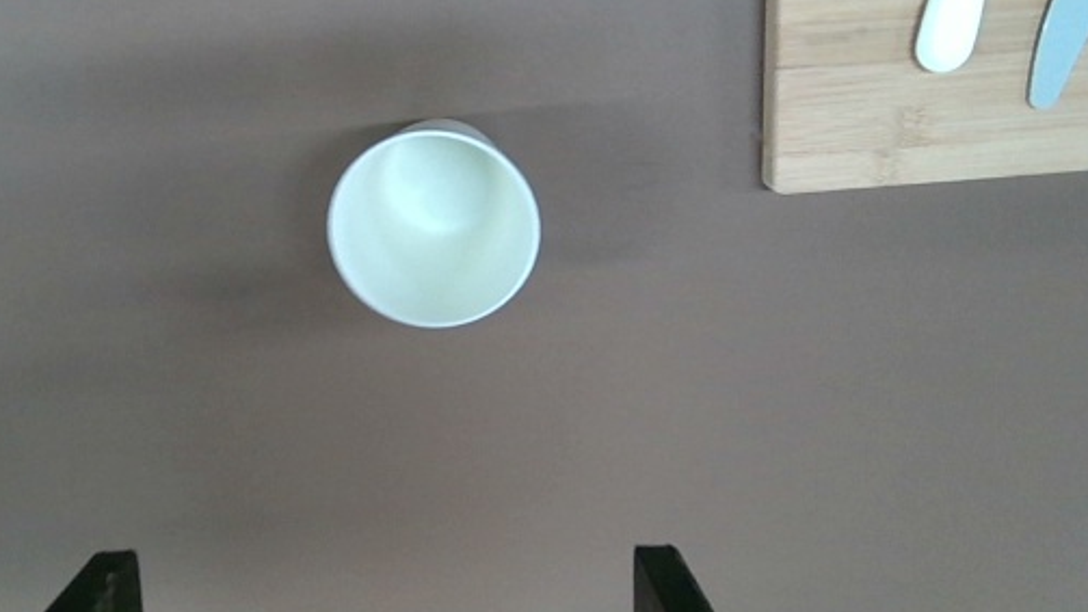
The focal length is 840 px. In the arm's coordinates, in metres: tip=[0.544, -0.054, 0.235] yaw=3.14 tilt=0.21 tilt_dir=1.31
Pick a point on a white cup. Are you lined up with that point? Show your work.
White cup: at (433, 230)
Going straight down, the gripper lands at: (438, 234)
Gap right in the picture ≈ -0.002 m
Gap up in the picture ≈ 0.000 m
Picture right, in the arm's axes = (cos(yaw), sin(yaw)) = (cos(3.14), sin(3.14)) = (-1.000, 0.002)
Picture up, in the arm's axes = (-sin(yaw), cos(yaw)) = (-0.002, -1.000)
Move = gap right * picture right + gap up * picture up = -0.002 * (-1.000, 0.002) + 0.000 * (-0.002, -1.000) = (0.002, 0.000) m
New position = tip + move = (0.544, -0.054) + (0.002, 0.000) = (0.546, -0.054) m
Distance to move = sqrt(0.002^2 + 0.000^2) = 0.002 m
Lined up (within 0.02 m)? 0.002 < 0.02, so yes
